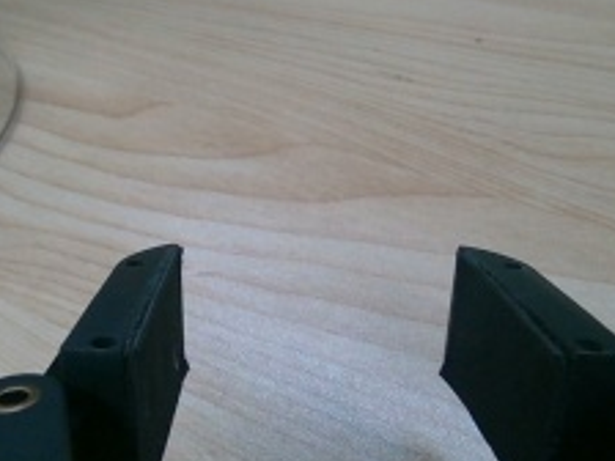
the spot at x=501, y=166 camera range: 175 mm.
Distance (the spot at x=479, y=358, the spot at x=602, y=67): 150 mm.
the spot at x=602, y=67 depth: 203 mm.
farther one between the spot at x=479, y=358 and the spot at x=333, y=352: The spot at x=333, y=352.
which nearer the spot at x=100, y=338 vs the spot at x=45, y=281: The spot at x=100, y=338.
